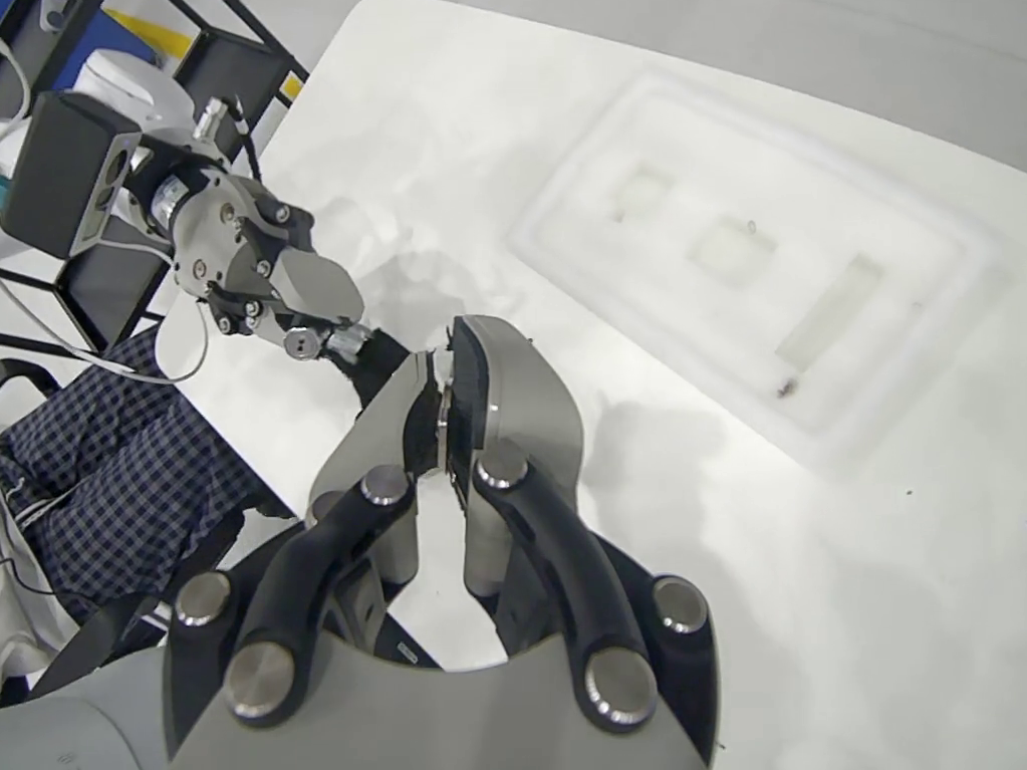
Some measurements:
### To end up at the key near (445, 403), should the shallow foam tray near (836, 403) be nudged left or right?
Left.

### In relation to the shallow foam tray near (836, 403), is the keyhole near (301, 342) right or left in the image?
Left.

### quick depth q: does the keyhole near (301, 342) need to go farther from the cam or closer to the cam to get to the key near (445, 403)?
Closer.

### Is the shallow foam tray near (836, 403) positioned nearer to the camera than the key near (445, 403), or farther away from it? Answer with closer or farther.
Farther.

